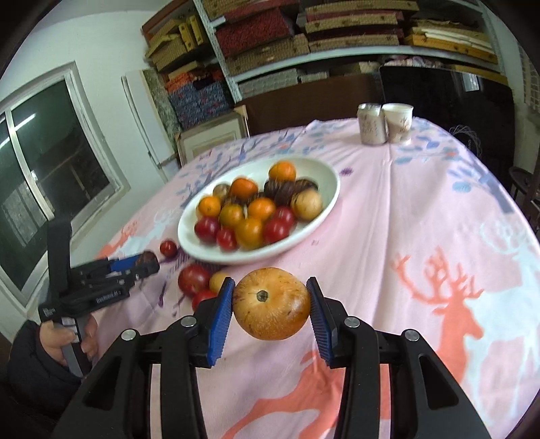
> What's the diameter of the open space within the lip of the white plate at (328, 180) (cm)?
24.6 cm
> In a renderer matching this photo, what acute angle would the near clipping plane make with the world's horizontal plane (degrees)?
56 deg
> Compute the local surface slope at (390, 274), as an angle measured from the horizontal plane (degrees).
0 deg
